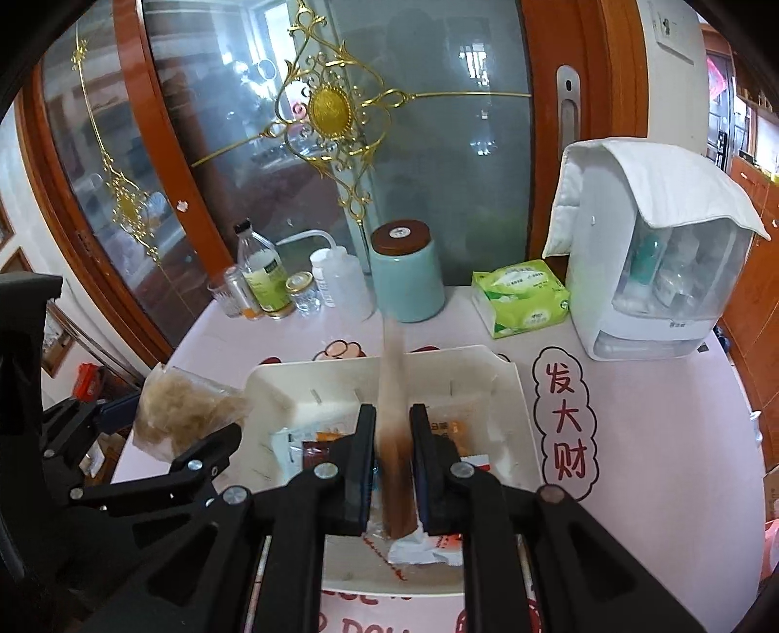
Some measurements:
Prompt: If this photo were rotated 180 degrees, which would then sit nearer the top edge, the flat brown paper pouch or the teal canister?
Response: the flat brown paper pouch

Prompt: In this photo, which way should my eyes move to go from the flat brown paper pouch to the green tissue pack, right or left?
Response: right

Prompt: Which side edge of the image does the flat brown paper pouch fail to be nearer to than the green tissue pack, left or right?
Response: right

